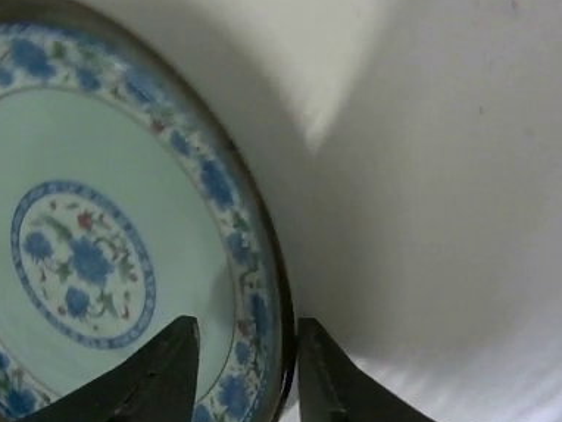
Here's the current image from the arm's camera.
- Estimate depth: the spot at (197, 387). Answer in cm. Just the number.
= 15.8
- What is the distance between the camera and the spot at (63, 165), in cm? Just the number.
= 15.6
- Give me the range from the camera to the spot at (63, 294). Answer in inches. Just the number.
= 6.8
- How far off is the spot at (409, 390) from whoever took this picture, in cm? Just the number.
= 13.9
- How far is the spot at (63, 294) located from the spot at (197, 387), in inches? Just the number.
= 2.0
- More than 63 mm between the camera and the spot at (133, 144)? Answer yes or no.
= yes
